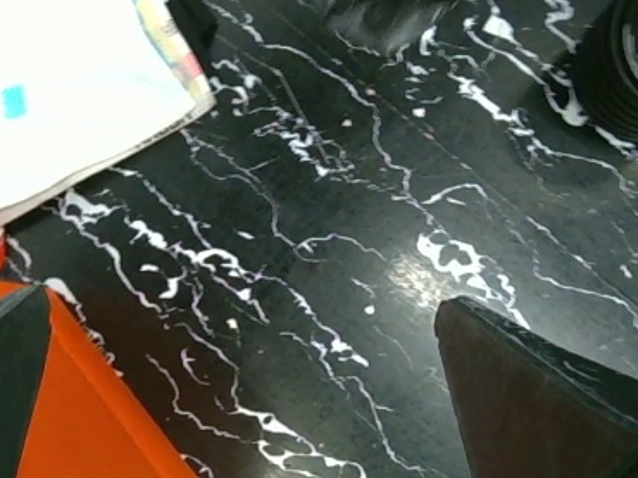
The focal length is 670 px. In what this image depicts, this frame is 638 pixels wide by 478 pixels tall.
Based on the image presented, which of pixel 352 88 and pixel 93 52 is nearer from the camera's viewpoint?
pixel 93 52

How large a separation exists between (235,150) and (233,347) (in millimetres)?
133

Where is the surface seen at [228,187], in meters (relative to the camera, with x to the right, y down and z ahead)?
(-0.062, -0.035, 0.456)

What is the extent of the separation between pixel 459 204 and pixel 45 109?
283 millimetres

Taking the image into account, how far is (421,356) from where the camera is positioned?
1.451 feet

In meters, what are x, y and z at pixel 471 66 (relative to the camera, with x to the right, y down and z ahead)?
(0.103, -0.117, 0.465)

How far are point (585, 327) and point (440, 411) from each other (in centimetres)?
10.6

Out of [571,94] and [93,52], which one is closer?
[93,52]

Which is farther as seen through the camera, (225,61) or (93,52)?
(225,61)

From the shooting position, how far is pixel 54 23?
16.80 inches

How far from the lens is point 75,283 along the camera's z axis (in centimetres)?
45.0

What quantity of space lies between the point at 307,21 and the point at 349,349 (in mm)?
227

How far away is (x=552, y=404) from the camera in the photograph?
0.10 meters

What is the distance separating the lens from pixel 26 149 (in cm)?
43.2

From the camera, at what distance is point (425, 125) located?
46.0 cm

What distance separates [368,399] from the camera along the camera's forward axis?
1.442 ft

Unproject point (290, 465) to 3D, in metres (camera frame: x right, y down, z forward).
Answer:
(-0.019, 0.145, 0.435)

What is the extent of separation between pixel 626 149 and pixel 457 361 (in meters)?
0.37

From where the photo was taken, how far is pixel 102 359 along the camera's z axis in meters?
0.44

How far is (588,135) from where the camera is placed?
18.04 inches

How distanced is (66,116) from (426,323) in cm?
27.5
